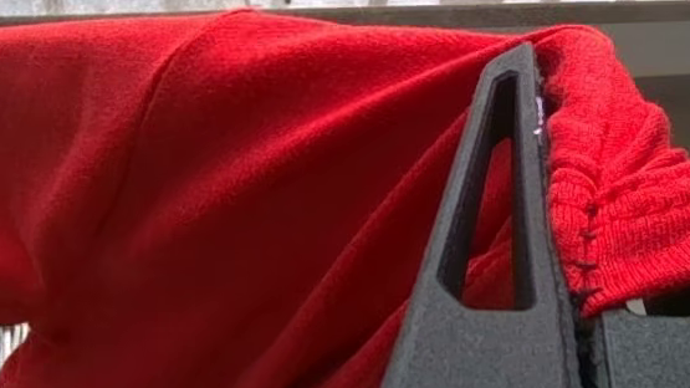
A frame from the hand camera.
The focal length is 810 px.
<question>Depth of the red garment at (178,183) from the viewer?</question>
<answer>18.6 cm, roughly.</answer>
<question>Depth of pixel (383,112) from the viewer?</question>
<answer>16.3 cm, roughly.</answer>
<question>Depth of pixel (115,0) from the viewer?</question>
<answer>86.7 cm, roughly.</answer>
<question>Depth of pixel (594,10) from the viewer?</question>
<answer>98.3 cm, roughly.</answer>
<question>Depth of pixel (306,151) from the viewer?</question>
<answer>17.0 cm, roughly.</answer>
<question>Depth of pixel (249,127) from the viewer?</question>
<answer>18.0 cm, roughly.</answer>
